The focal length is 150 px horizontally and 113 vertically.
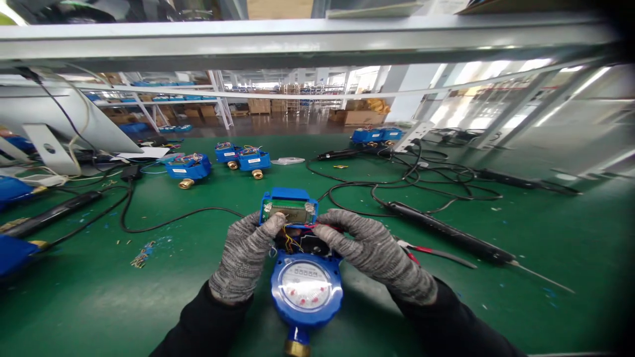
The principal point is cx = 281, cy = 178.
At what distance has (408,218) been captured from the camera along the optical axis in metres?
0.357

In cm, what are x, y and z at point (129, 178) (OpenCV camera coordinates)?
(-60.6, 0.2, 61.4)

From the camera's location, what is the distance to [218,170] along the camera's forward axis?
68.5 cm

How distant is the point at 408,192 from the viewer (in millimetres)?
490

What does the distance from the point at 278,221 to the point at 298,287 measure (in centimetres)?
11.3

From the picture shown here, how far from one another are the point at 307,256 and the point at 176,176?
20.83 inches

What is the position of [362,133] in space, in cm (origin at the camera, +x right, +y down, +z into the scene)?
(45.4, -32.3, 85.0)

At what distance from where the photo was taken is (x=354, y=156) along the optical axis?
77.2 cm

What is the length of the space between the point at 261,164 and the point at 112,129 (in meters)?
0.630

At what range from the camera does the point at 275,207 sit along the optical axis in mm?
197

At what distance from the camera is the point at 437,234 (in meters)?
0.324

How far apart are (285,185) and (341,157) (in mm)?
383

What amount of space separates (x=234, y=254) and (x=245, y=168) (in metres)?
0.427

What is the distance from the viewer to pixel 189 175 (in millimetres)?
521

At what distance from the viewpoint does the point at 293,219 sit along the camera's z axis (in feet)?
0.664

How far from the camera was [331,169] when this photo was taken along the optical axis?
0.644 meters

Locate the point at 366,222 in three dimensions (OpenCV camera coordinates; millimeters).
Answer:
(101, 68, 180)
